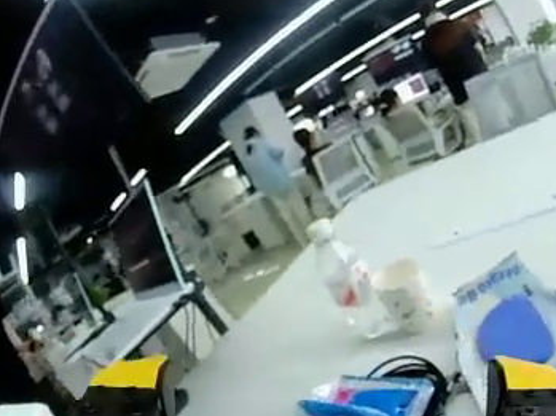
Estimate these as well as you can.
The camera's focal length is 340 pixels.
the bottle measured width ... 58mm
